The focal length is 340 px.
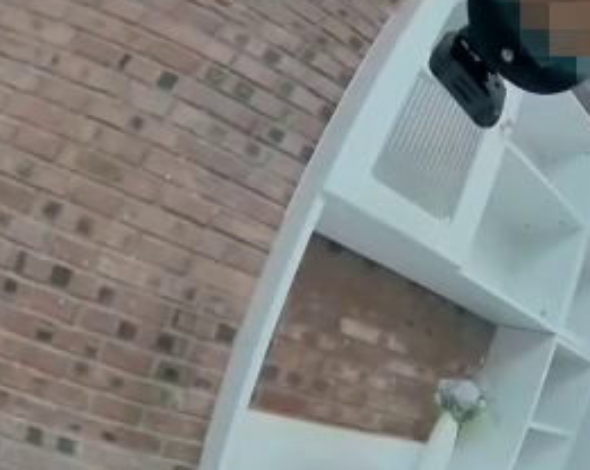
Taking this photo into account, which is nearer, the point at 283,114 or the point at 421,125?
the point at 421,125

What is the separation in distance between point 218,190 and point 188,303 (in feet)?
0.84

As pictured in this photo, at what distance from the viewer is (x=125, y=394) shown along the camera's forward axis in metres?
0.72

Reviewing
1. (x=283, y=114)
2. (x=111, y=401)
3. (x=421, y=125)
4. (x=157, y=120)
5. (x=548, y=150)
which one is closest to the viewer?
(x=421, y=125)

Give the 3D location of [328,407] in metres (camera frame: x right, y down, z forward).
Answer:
(0.068, 0.442, 0.811)

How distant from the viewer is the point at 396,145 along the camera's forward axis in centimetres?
58.2

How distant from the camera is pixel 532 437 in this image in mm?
776

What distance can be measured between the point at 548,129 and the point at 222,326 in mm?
1085

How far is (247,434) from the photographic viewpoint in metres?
0.68

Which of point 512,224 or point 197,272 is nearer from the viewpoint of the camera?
point 197,272

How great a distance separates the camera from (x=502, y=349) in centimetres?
81.5

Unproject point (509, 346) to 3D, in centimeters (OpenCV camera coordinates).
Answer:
(60.0, 30.3, 79.5)

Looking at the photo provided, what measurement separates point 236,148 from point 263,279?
32.5 centimetres

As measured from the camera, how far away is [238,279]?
2.646ft

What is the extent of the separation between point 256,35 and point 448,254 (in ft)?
2.35

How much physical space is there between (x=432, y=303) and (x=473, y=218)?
0.40 metres

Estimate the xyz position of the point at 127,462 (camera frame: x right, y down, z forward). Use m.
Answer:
(-0.425, 0.484, 0.692)

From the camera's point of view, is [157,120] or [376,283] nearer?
[157,120]

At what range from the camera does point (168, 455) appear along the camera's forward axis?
0.71 metres

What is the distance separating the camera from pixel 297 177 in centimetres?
86.4

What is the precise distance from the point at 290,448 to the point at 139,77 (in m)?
0.90

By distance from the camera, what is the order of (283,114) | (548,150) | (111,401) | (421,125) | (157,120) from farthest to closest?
(548,150)
(283,114)
(157,120)
(111,401)
(421,125)

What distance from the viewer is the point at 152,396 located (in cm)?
73.0
